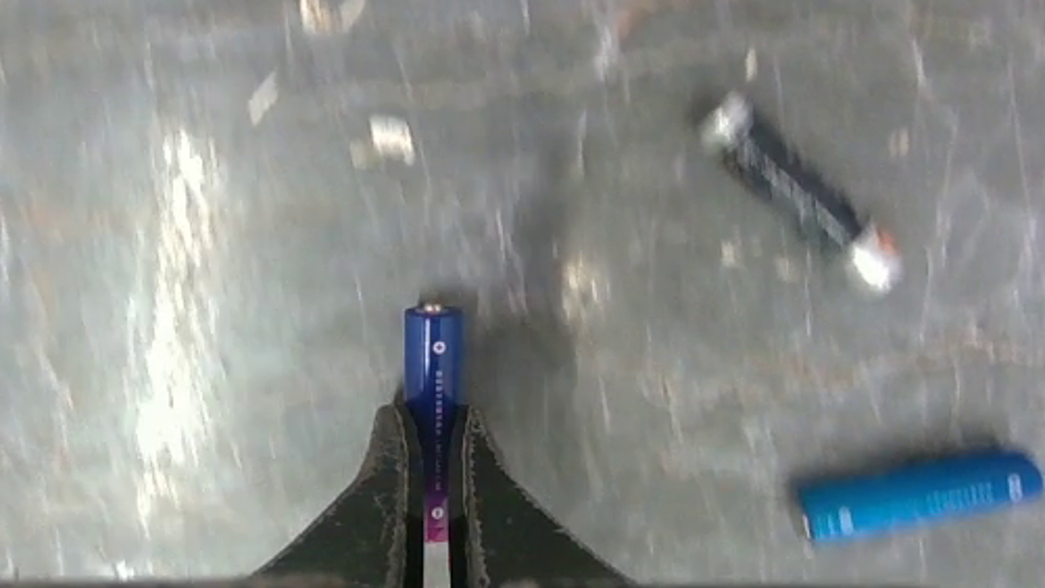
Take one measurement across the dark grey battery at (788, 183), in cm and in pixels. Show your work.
True size ~ 4.4 cm
Edges: (712, 110), (892, 284)
Size in pixels = sqrt((892 - 712)**2 + (284 - 110)**2) = 250 px
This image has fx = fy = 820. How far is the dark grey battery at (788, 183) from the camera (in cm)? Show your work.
Depth = focal length * true size / size in pixels = 820 * 4.4 / 250 = 14.4 cm
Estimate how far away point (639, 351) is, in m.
0.151
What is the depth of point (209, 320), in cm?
15.1
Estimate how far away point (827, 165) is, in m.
0.143
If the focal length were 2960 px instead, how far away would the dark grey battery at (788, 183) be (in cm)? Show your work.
Depth = focal length * true size / size in pixels = 2960 * 4.4 / 250 = 52.1 cm
